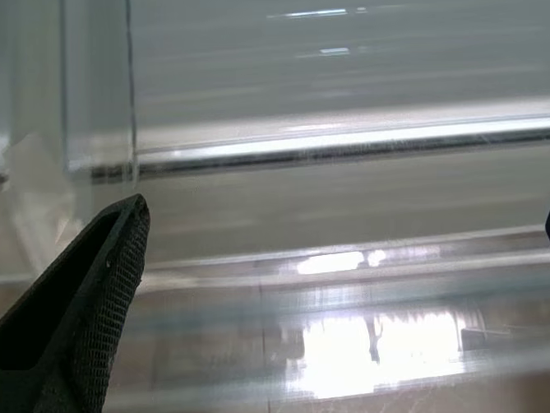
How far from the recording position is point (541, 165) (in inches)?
14.21

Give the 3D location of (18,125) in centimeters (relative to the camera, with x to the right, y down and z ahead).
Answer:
(-14.6, -4.6, 31.1)

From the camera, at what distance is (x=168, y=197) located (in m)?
0.358

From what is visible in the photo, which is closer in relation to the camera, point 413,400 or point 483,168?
point 483,168

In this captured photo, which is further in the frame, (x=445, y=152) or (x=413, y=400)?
(x=413, y=400)

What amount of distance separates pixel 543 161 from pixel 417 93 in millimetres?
110

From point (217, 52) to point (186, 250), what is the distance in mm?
129

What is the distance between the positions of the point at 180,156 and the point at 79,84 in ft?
0.236

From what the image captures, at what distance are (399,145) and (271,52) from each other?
0.361 feet

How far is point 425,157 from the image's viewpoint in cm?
36.8

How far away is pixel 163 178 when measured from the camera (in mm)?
359

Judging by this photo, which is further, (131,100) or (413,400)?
(413,400)

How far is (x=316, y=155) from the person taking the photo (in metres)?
0.367

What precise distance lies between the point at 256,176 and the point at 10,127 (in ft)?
0.482

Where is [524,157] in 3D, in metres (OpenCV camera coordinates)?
(0.171, -0.034, 0.363)

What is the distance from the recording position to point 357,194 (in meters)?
0.366

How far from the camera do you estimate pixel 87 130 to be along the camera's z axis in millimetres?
318

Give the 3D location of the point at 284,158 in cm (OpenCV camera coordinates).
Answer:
(0.5, -3.3, 36.3)

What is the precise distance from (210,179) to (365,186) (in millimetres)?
105

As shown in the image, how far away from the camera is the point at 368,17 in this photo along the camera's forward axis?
1.069ft

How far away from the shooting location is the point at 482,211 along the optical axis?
0.363 metres
